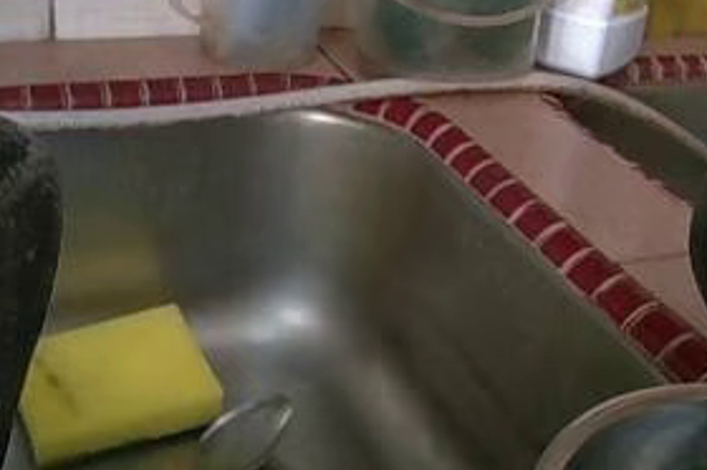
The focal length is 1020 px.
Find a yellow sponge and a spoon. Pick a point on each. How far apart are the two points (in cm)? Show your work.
Yellow sponge: pixel (117, 382), depth ≈ 49.8 cm
Spoon: pixel (236, 448), depth ≈ 49.3 cm
Gap across the image ≈ 6.6 cm
Depth gap = 49.8 − 49.3 = 0.5 cm
Total distance = √(gap across the image² + depth gap²) = √(6.6² + 0.5²) = 6.6 cm
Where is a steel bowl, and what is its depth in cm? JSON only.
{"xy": [695, 445], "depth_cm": 27.8}
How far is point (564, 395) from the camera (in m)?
0.40
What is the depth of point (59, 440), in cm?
47.2
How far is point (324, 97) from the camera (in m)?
0.53
